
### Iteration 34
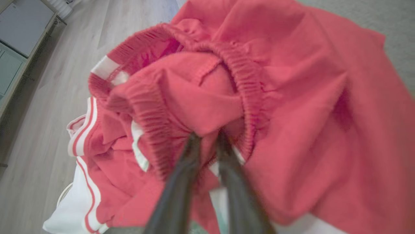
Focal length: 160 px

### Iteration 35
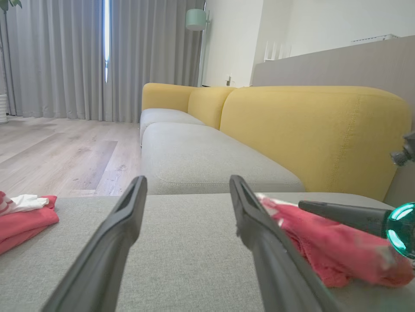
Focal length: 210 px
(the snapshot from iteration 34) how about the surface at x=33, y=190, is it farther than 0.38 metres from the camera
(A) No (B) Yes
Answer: (B)
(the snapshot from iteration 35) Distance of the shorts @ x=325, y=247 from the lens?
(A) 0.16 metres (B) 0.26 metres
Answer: (B)
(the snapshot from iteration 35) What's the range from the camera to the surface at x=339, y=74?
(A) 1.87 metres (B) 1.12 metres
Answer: (B)
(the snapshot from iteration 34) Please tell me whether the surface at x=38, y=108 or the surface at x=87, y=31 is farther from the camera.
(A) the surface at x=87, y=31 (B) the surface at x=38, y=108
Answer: (A)
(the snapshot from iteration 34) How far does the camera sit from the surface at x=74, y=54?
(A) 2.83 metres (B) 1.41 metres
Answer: (B)
